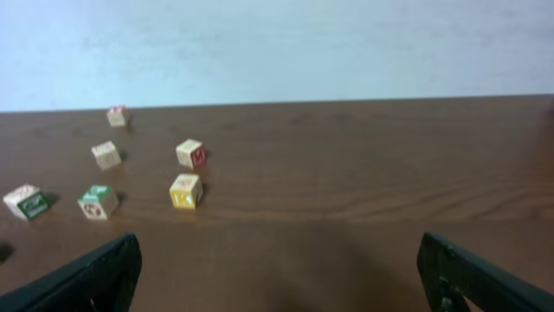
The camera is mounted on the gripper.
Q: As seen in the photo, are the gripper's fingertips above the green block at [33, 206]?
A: no
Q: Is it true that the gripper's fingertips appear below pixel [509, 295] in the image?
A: no
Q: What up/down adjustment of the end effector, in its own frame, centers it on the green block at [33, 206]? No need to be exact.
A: down: 0.14 m
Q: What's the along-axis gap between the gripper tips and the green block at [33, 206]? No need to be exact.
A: 0.22 m
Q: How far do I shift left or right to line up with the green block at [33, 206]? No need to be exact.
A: left: 0.31 m
